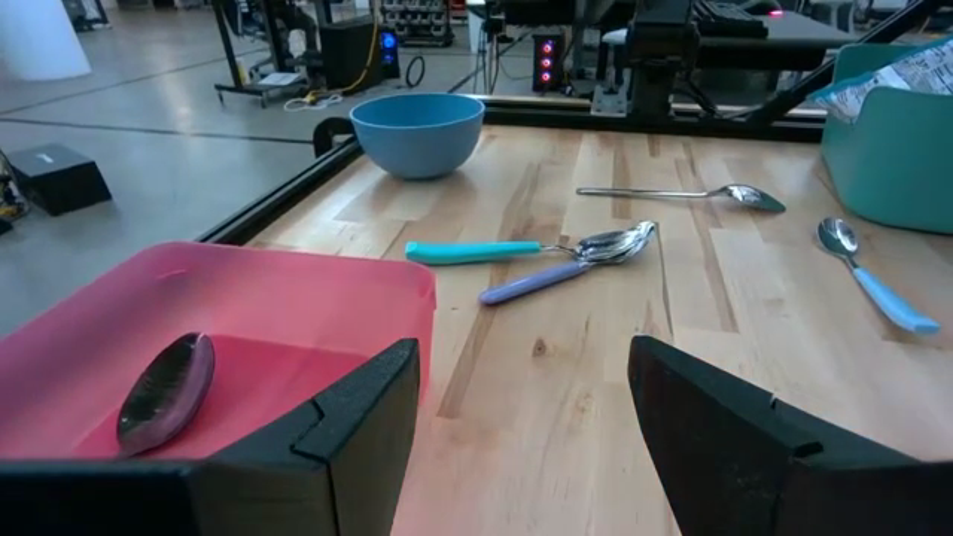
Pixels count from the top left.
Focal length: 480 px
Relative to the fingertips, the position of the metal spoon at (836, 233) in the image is higher.
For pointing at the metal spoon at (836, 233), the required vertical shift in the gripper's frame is down.
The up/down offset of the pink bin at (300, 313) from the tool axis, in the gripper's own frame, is 7.2 centimetres down.
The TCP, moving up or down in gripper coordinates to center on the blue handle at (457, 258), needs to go 6.8 centimetres down.
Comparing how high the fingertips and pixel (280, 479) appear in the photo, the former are higher.
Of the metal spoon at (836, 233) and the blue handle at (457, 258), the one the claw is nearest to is the blue handle.
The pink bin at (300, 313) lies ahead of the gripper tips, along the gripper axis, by 17.8 centimetres.
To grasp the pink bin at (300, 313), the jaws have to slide left.
